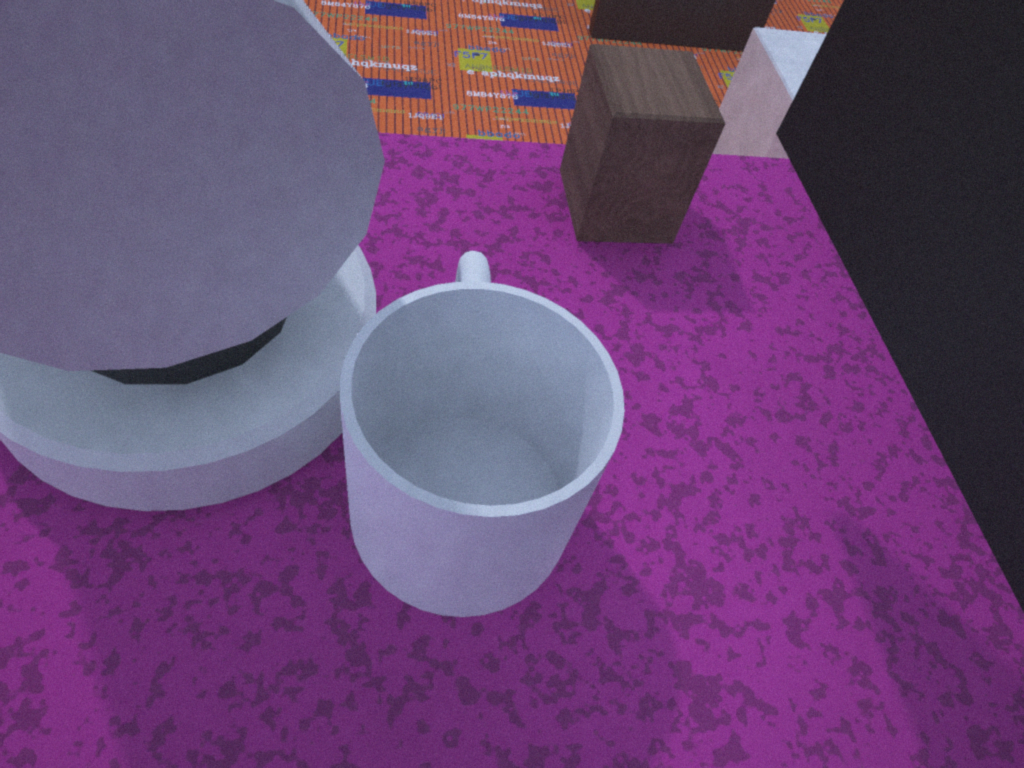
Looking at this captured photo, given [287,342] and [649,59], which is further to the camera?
[649,59]

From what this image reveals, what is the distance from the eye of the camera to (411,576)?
0.217 metres

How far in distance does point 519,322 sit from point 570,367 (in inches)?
0.85

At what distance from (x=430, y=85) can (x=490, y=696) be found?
1.705 metres

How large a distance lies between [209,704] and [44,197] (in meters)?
0.148

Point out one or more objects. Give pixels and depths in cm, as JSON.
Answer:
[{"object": "mug", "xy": [473, 436], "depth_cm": 27.4}]

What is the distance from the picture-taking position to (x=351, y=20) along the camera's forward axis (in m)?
1.830

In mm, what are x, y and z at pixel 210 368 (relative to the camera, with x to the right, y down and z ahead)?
(-98, -5, 234)

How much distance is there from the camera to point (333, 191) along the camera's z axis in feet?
0.598

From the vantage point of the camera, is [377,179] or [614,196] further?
[614,196]

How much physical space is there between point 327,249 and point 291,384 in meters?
0.061

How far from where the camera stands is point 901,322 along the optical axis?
6.78 inches

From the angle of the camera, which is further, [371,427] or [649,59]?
[649,59]

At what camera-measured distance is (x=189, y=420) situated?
22.6 centimetres

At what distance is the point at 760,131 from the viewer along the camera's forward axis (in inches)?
58.63

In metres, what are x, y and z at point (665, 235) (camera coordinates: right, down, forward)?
(0.075, -0.073, 0.354)

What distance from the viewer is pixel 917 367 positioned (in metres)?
0.167

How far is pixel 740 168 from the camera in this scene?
407 millimetres
